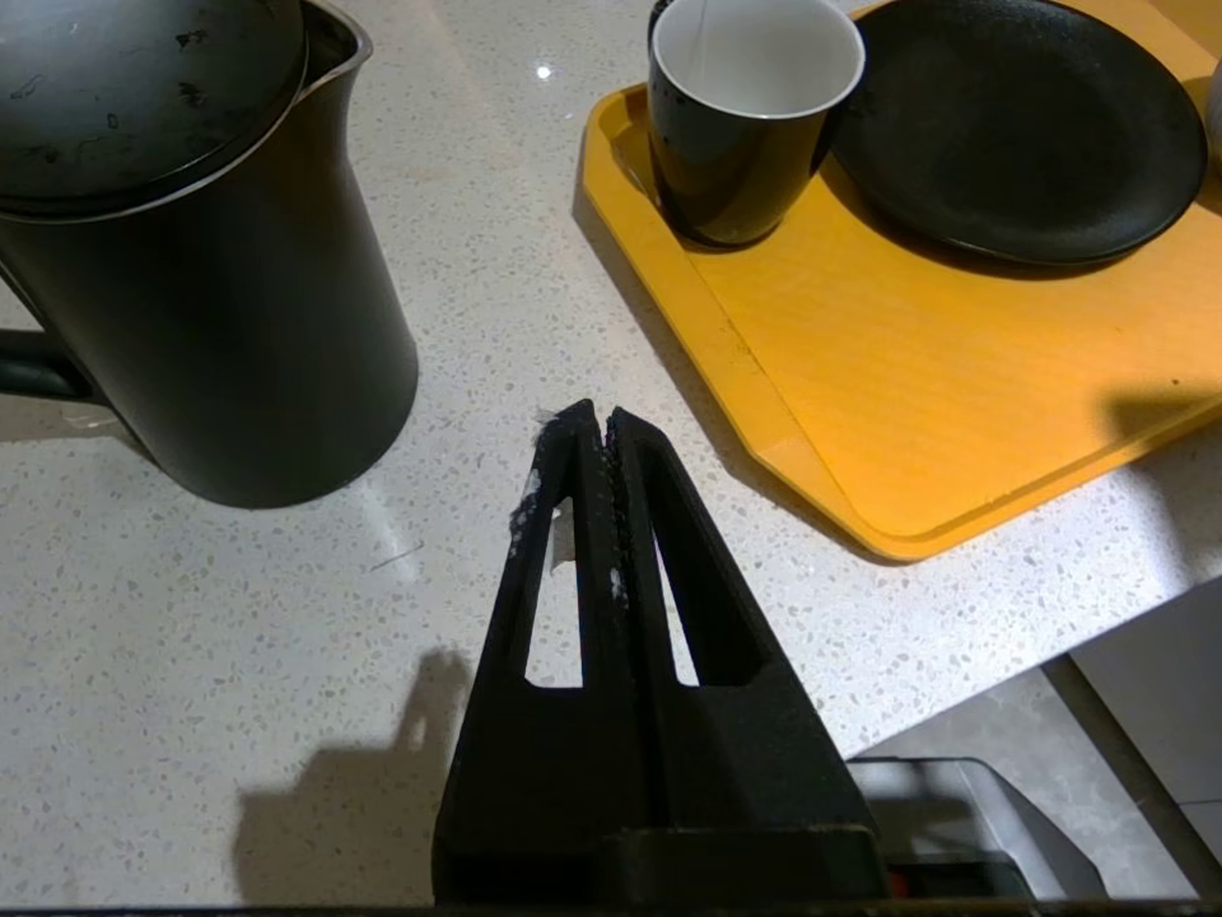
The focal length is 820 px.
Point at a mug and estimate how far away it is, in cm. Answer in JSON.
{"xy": [754, 59], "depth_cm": 39.2}
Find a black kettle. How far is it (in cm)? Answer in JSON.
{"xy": [113, 129], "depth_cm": 22.0}
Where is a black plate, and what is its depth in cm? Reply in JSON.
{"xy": [1018, 131], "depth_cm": 44.3}
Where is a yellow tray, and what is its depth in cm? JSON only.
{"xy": [934, 390], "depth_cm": 38.7}
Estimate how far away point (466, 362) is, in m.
0.403
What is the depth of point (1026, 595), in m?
0.345
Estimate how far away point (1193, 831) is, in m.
0.998
